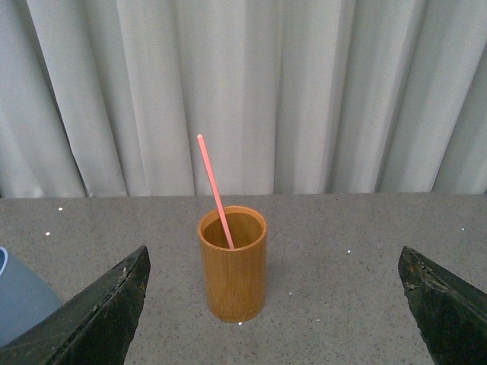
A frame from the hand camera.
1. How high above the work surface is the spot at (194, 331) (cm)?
0.0 centimetres
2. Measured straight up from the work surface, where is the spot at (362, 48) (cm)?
28.0 centimetres
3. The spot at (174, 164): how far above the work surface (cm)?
7.6 centimetres
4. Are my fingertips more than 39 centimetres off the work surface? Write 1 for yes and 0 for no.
0
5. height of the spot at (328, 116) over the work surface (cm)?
16.7 centimetres
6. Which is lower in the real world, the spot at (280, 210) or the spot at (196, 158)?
the spot at (280, 210)
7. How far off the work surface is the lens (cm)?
35.0 centimetres
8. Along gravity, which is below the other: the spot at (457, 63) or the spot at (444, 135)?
the spot at (444, 135)
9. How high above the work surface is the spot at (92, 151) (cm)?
11.2 centimetres
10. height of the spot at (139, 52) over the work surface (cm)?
28.4 centimetres
